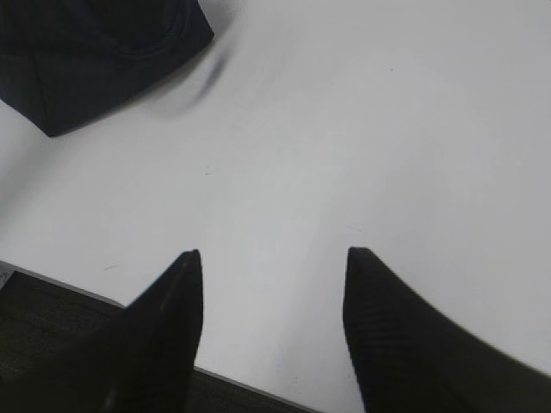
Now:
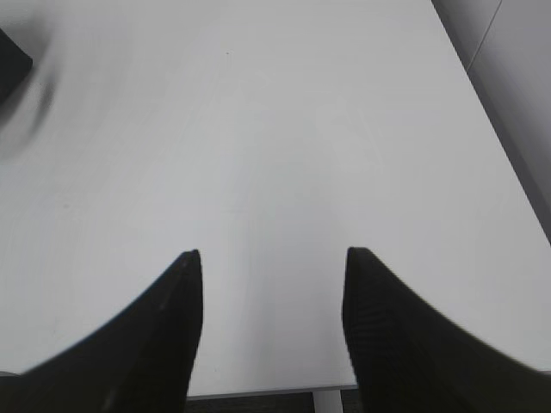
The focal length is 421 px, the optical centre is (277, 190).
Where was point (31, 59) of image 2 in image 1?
[213, 33]
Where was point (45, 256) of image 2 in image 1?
[178, 211]
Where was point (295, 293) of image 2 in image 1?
hidden
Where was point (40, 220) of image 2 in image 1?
[182, 177]
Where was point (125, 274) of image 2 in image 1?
[239, 250]
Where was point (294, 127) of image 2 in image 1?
[440, 160]
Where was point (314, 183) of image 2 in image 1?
[446, 224]
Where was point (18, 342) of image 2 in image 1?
[137, 277]
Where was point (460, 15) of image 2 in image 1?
out of view
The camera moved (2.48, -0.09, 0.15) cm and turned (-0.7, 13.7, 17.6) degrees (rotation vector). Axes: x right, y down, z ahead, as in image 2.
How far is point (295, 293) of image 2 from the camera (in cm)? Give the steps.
In image 1: hidden, so can't triangulate
Depth by eye: about 34.6 cm
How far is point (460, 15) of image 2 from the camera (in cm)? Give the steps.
In image 1: out of view, so can't triangulate
Depth by eye: about 64.9 cm
